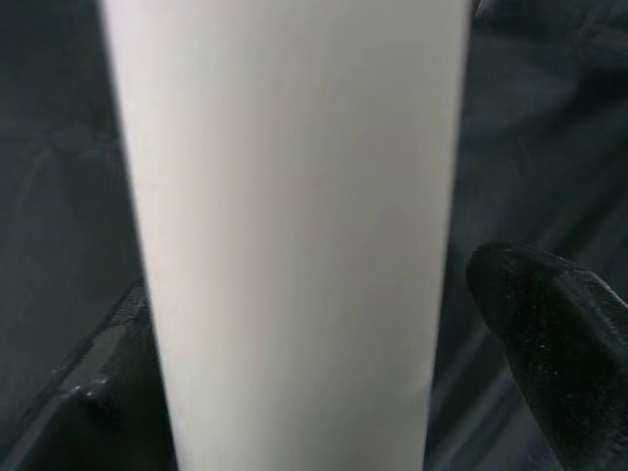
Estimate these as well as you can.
What depth does the camera see the spot at [148, 395] at? About 0.062 m
How far off is the spot at [192, 432] from whoever took this picture? About 0.064 m
Tell me the distance from the viewpoint to the spot at [168, 323]. About 0.061 m
How far is the spot at [102, 344] away from the spot at [555, 358]? About 0.074 m
Give me the range from the camera to the spot at [555, 358]. About 0.067 m
Distance of the spot at [102, 344] from the lens? About 0.061 m
the depth at the spot at [541, 406]? About 0.071 m
What is the Euclidean distance between the spot at [541, 406] and the spot at [192, 432]? About 0.061 m
